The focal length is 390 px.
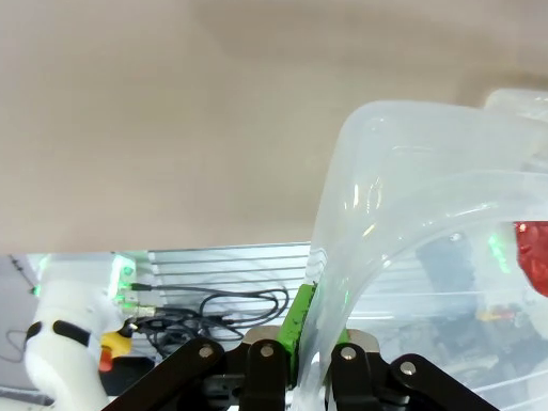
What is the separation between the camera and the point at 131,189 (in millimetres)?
387

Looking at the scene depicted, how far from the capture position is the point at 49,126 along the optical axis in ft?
1.079

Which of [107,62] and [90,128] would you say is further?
[90,128]

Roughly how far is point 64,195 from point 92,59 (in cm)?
15.9

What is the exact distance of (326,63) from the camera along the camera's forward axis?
323mm

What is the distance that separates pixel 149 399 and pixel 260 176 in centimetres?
31.6

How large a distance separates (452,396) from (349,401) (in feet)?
0.092

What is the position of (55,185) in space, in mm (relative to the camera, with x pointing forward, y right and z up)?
(372, -236, 23)

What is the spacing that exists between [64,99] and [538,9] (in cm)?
47.0

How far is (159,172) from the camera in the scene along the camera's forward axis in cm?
37.8

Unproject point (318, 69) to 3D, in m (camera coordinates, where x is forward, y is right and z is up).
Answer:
(0.326, 0.039, 0.120)

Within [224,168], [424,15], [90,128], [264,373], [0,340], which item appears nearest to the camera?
[264,373]

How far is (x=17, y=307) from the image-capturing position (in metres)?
1.804

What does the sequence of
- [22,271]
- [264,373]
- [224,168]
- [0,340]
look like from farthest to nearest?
[0,340]
[22,271]
[224,168]
[264,373]

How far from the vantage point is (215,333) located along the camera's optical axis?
30.93 inches

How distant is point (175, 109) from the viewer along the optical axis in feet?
1.107

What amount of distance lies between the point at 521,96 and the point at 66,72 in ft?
1.508

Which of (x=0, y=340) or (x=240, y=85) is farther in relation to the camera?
(x=0, y=340)

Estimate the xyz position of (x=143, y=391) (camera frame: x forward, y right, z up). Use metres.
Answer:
(0.091, -0.035, -0.049)

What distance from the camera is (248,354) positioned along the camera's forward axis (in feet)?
0.349

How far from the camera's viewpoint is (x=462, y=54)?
32.3cm

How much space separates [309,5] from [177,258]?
48.5cm

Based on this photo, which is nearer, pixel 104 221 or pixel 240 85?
pixel 240 85
